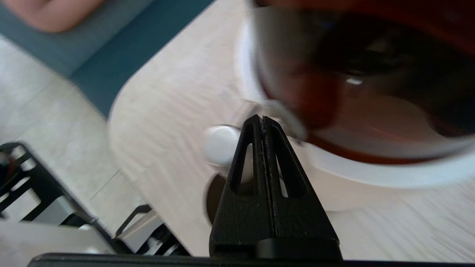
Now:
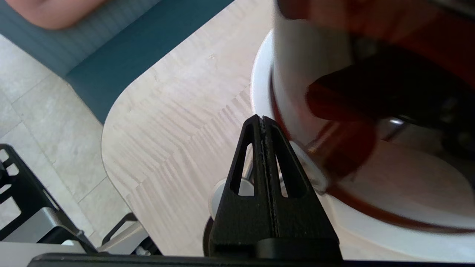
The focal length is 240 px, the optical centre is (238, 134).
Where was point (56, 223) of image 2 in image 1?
[72, 211]
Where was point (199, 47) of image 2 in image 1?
[195, 37]
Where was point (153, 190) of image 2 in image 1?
[159, 174]
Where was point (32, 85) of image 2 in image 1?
[37, 90]
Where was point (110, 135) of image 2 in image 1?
[116, 126]
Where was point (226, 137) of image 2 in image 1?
[225, 120]
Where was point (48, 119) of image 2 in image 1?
[55, 122]
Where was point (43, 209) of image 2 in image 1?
[58, 200]
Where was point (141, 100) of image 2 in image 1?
[143, 92]
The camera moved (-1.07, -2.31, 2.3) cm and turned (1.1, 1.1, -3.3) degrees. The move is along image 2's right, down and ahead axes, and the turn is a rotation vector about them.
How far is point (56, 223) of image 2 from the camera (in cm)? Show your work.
Match in image 1: (72, 211)
Lens distortion: small
Corrected for the turn = (72, 211) rotated by (-1.1, -1.1, 3.3) degrees = (60, 207)
Disparity in y = 207 - 223 = -16 px
Pixels from centre = 207 - 134 = 73 px
Depth = (focal length · move down - pixels from centre · move ahead) / disparity = (240 · (-2.31) - 73 · 2.3) / (-16) = (-554.4 - 167.9) / (-16) = -722.3 / (-16) = 45.1 cm
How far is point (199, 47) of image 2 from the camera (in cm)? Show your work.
Match in image 1: (195, 37)
Lens distortion: small
Corrected for the turn = (195, 37) rotated by (-1.1, -1.1, 3.3) degrees = (196, 40)
Disparity in y = 40 - 47 = -7 px, too small to triangulate
Depth ≈ 49.8 cm
